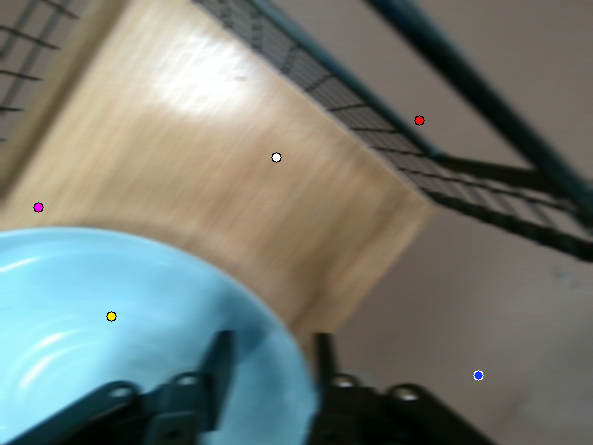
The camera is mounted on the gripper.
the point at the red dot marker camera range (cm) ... 31
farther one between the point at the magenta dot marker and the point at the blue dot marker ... point at the blue dot marker
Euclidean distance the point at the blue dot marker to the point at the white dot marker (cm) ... 37
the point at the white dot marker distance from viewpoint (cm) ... 14
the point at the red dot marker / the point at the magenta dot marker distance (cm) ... 28
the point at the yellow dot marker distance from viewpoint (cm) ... 14
